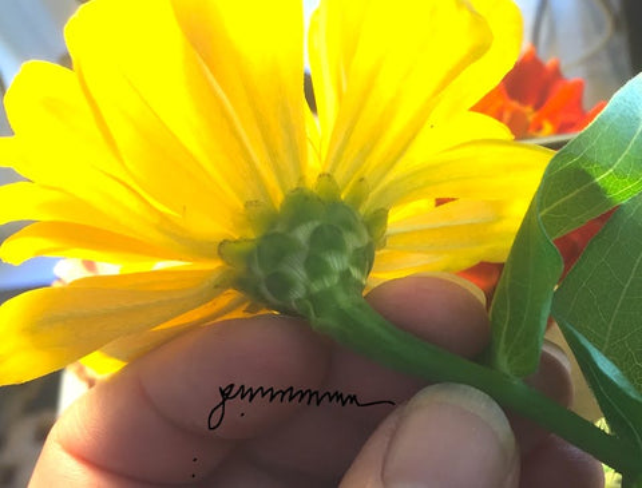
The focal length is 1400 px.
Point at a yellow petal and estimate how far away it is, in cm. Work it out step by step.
Position in the image: (468, 174)
Edges: (371, 195), (551, 157)
Apparent span = sqrt((551 - 371)**2 + (195 - 157)**2) = 184 px
True span ~ 2.1 cm
Distance = focal length * true span / apparent span = 1400 * 2.1 / 184 = 16.0 cm
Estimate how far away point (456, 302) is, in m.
0.172
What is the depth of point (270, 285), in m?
0.160
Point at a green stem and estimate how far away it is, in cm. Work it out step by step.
Position in the image: (463, 371)
Edges: (316, 306), (639, 461)
Apparent span = sqrt((639 - 316)**2 + (461 - 306)**2) = 358 px
True span ~ 4.0 cm
Distance = focal length * true span / apparent span = 1400 * 4.0 / 358 = 15.6 cm
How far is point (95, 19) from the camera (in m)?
0.152
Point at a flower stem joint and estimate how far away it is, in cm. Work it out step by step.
Position in the image: (308, 252)
Edges: (236, 286), (387, 213)
Apparent span = sqrt((387 - 236)**2 + (286 - 213)**2) = 168 px
True span ~ 1.9 cm
Distance = focal length * true span / apparent span = 1400 * 1.9 / 168 = 15.8 cm
